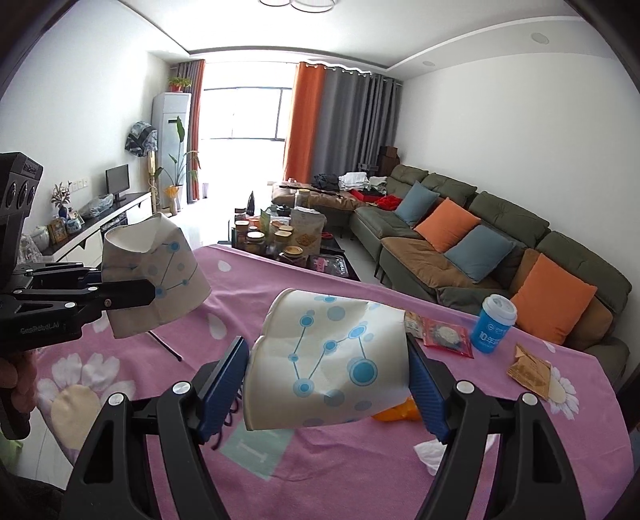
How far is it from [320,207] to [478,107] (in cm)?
200.6

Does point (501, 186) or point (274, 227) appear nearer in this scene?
point (274, 227)

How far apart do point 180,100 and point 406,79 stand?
11.022 feet

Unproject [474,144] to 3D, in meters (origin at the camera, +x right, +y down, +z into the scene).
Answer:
(1.477, -1.290, 1.774)

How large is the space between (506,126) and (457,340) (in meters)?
2.212

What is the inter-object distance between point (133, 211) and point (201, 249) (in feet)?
7.829

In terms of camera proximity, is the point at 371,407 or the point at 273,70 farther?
the point at 273,70

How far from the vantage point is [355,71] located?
2759mm

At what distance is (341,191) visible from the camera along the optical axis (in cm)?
284.8

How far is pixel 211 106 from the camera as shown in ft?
10.612

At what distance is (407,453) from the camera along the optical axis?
0.174 m

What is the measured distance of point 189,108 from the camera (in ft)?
8.129

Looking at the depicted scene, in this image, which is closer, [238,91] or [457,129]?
[457,129]

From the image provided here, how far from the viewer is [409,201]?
2133 mm

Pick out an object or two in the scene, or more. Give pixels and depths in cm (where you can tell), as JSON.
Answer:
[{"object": "blue lidded cup", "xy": [494, 324], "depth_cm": 28.1}, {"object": "orange scrap", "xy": [394, 412], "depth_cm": 20.4}, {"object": "brown wrapper", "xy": [530, 370]}, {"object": "white tissue", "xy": [432, 456], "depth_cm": 16.0}, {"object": "green sofa", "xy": [510, 216], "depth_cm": 130.0}, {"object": "red snack packet", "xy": [446, 334], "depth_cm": 32.0}]

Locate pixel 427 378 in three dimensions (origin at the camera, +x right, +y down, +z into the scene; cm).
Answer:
(3.9, 3.7, 7.9)

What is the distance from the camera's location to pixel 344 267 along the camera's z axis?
3.584 ft

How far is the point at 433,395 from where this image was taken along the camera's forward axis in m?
0.071
